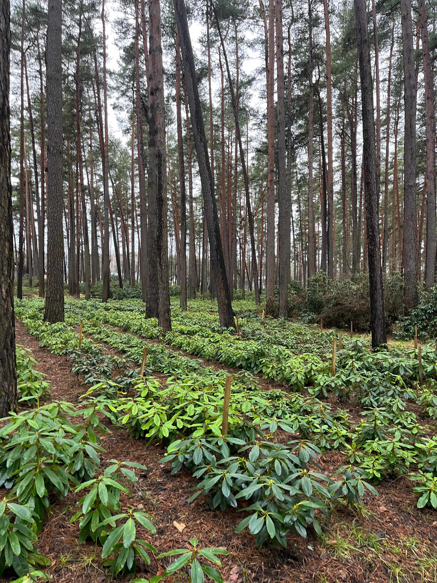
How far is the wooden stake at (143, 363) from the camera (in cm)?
377.9
